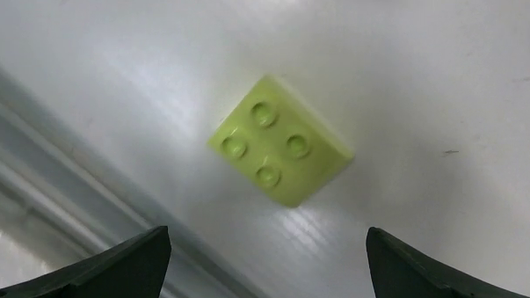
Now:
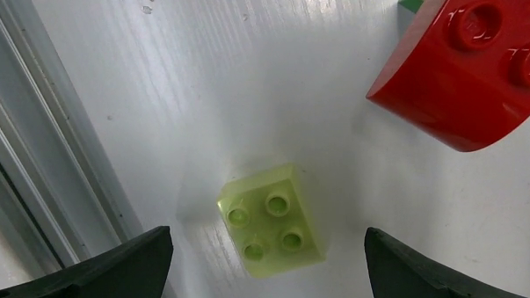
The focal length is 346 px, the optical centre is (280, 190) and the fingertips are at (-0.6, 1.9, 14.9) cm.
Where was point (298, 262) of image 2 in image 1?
[324, 174]
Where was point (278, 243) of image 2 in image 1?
[287, 156]
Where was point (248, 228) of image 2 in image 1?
[249, 154]
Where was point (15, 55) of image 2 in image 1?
out of view
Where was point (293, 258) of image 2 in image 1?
[313, 169]
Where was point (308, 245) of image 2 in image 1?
[317, 143]
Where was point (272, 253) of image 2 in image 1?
[287, 169]
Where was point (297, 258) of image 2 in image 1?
[317, 167]
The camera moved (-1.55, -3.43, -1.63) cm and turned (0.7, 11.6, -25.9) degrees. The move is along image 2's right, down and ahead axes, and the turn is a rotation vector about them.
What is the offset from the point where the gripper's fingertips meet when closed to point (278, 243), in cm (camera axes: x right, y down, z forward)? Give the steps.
Match in image 1: (287, 156)
Lens distortion: small
Without the rotation = (287, 156) rotated by (-0.7, -11.6, 25.9) degrees = (232, 151)
Parallax in y = 151 - 243 = -92 px
Pixels from centre = 151 - 190 = -39 px
Depth = (focal length * move down - pixels from centre * move ahead) / parallax = (346 * (-3.43) - (-39) * (-1.63)) / (-92) = (-1186.78 - 63.57) / (-92) = -1250.35 / (-92) = 13.6 cm
Right of the camera = (x - centre x) * depth / focal length = (278 - 280) * 13.6 / 346 = -0.1 cm
Down from the camera = (y - centre y) * depth / focal length = (243 - 190) * 13.6 / 346 = 2.1 cm
From the fingertips = (right, down, depth) - fingertips = (-0.1, 2.1, 13.6) - (-0.6, 1.9, 14.9) = (0.5, 0.2, -1.3) cm
Would closing now pinch that exact spot? yes
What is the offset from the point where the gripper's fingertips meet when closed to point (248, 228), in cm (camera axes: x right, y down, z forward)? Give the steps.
Match in image 1: (249, 154)
Lens distortion: small
Without the rotation = (249, 154) rotated by (-0.7, -11.6, 25.9) degrees = (198, 131)
Parallax in y = 131 - 228 = -97 px
Pixels from centre = 131 - 190 = -59 px
Depth = (focal length * move down - pixels from centre * move ahead) / parallax = (346 * (-3.43) - (-59) * (-1.63)) / (-97) = (-1186.78 - 96.17) / (-97) = -1282.95 / (-97) = 13.2 cm
Right of the camera = (x - centre x) * depth / focal length = (248 - 280) * 13.2 / 346 = -1.2 cm
Down from the camera = (y - centre y) * depth / focal length = (228 - 190) * 13.2 / 346 = 1.4 cm
From the fingertips = (right, down, depth) - fingertips = (-1.2, 1.4, 13.2) - (-0.6, 1.9, 14.9) = (-0.6, -0.5, -1.7) cm
Would closing now pinch that exact spot? maybe
